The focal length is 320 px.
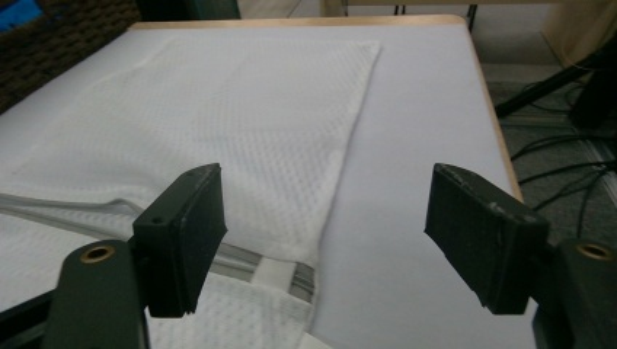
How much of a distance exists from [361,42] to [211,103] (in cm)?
18.4

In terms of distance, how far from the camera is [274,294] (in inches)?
6.41

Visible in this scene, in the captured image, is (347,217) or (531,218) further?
(347,217)

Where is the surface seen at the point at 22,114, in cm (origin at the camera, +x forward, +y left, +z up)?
(33.0, 30.0, 6.3)

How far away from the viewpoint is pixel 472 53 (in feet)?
1.064

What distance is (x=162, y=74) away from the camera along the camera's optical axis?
35.8 centimetres

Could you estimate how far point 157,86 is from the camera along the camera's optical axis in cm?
34.0

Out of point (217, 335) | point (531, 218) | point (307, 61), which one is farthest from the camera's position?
point (307, 61)

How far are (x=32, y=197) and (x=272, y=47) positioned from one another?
277 millimetres

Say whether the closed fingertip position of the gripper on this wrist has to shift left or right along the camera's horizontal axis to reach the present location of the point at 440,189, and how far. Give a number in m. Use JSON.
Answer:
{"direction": "right", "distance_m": 0.030}

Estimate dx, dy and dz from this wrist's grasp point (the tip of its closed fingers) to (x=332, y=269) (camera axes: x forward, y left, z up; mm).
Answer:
(64, -5, -47)

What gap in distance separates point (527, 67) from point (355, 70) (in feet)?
5.531

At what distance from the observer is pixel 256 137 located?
262 mm

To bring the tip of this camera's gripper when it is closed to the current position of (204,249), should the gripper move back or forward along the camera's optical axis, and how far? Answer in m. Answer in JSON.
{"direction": "back", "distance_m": 0.029}

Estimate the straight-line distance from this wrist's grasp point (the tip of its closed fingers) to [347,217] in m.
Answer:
0.092

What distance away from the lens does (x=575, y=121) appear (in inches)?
53.57

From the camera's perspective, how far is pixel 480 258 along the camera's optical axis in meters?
0.076

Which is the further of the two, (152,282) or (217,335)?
(217,335)

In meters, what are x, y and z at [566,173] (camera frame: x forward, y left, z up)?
(1.211, -0.999, 0.001)

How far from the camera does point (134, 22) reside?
478 mm

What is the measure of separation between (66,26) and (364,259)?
1.475ft

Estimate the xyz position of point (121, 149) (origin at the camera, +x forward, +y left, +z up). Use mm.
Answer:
(266, 158, 21)

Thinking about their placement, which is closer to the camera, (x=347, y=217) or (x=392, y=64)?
(x=347, y=217)

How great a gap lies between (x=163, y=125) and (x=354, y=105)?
173 millimetres

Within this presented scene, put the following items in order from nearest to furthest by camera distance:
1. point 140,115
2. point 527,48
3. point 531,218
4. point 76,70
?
point 531,218 → point 140,115 → point 76,70 → point 527,48

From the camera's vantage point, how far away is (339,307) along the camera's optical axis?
6.29 inches

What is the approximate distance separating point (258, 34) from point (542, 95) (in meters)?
1.489
